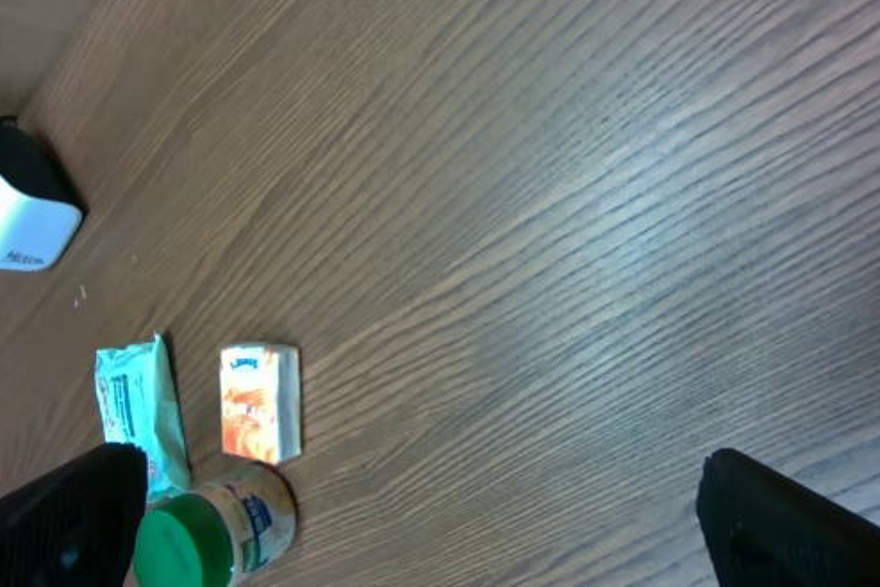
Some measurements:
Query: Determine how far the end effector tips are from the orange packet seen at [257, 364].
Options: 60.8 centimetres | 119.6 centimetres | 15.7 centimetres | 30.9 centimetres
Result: 30.9 centimetres
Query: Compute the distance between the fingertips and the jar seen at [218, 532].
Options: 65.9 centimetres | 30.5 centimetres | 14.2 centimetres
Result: 30.5 centimetres
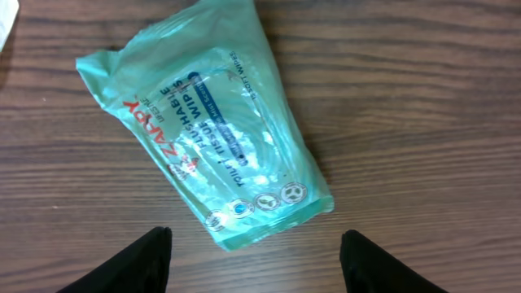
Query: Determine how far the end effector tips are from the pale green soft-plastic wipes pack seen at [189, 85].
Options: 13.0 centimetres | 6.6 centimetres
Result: 6.6 centimetres
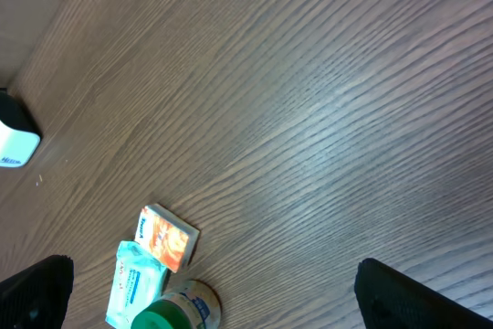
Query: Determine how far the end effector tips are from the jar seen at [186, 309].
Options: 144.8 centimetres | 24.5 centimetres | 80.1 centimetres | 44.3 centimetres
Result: 24.5 centimetres
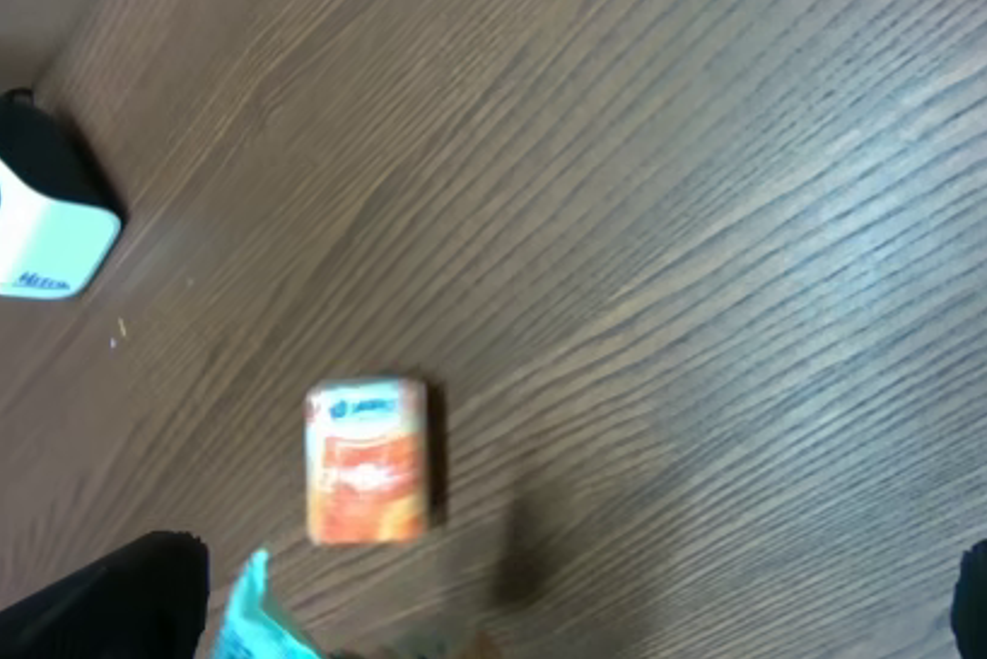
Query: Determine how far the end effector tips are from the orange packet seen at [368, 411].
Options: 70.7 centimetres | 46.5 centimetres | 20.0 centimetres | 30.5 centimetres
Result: 30.5 centimetres
